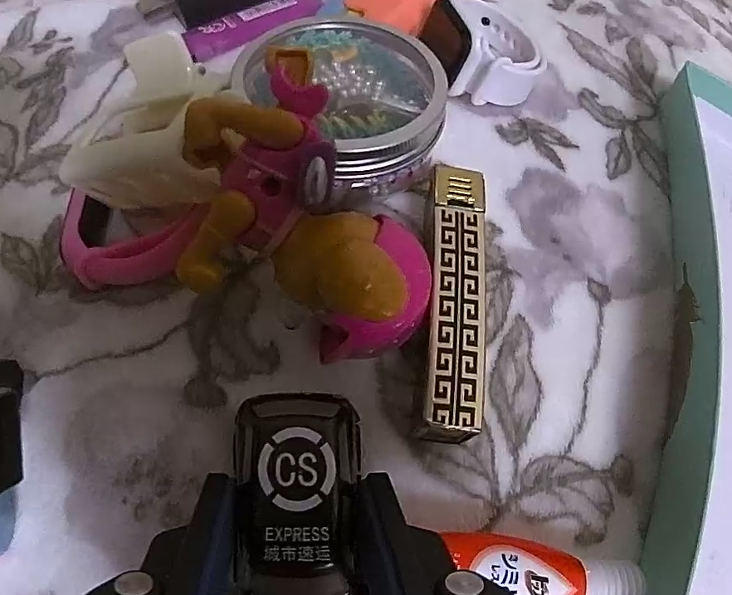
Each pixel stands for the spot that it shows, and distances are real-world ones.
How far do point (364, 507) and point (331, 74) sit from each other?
0.130 metres

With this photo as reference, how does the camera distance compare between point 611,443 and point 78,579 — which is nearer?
point 78,579

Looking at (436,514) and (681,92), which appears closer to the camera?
(436,514)

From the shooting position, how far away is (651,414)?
0.146m

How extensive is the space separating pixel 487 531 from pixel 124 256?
132mm

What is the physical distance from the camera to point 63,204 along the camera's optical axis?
163 mm

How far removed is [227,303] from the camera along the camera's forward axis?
15.1 cm

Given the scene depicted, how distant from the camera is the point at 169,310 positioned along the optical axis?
0.487 ft

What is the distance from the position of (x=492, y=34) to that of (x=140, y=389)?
0.681 feet

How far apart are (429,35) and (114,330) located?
16.6 centimetres

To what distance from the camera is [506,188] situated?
0.176 metres

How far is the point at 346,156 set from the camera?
14.1 centimetres

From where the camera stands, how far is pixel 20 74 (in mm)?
196

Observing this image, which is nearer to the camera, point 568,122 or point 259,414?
point 259,414

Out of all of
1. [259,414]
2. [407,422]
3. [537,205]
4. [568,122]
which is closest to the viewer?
[259,414]

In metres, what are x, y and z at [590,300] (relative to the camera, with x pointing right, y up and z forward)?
(0.076, 0.000, 0.160)

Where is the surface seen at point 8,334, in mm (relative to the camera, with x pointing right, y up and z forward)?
(-119, -10, 141)

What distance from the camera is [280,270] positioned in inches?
4.93

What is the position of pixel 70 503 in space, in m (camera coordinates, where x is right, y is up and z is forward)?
(-0.085, -0.059, 0.121)

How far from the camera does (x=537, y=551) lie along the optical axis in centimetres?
11.3

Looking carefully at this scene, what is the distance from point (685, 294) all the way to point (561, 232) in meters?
0.050

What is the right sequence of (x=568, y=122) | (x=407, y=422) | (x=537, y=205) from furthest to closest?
(x=568, y=122) → (x=537, y=205) → (x=407, y=422)

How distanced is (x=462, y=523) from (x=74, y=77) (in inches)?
9.41
